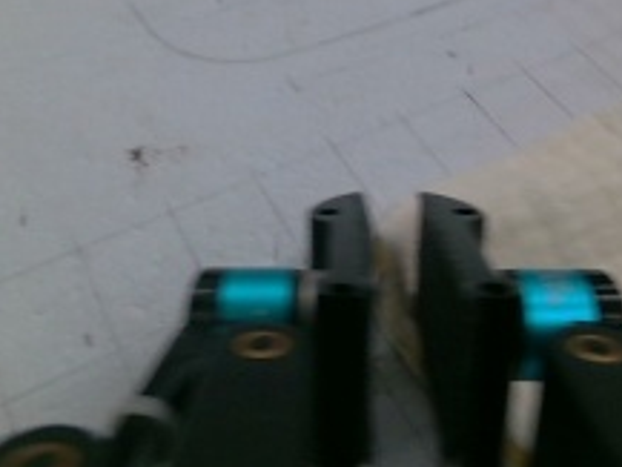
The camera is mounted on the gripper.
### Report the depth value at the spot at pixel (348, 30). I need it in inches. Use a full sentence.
In this image, the depth of the spot at pixel (348, 30) is roughly 6.7 inches.

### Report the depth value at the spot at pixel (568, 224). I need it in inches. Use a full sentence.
In this image, the depth of the spot at pixel (568, 224) is roughly 4.8 inches.

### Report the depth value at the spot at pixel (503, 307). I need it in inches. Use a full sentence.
In this image, the depth of the spot at pixel (503, 307) is roughly 2.8 inches.

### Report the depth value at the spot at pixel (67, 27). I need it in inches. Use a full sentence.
In this image, the depth of the spot at pixel (67, 27) is roughly 6.4 inches.

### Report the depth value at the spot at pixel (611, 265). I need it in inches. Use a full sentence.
In this image, the depth of the spot at pixel (611, 265) is roughly 4.7 inches.

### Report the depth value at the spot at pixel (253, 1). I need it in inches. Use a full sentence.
In this image, the depth of the spot at pixel (253, 1) is roughly 6.8 inches.

